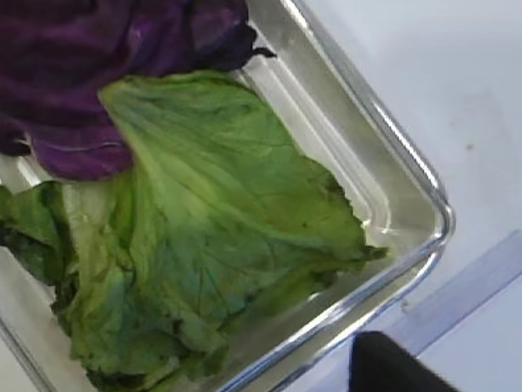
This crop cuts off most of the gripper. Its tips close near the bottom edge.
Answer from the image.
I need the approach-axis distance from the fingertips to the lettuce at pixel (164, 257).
0.090 m

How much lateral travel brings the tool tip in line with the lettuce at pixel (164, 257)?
0.001 m to the left

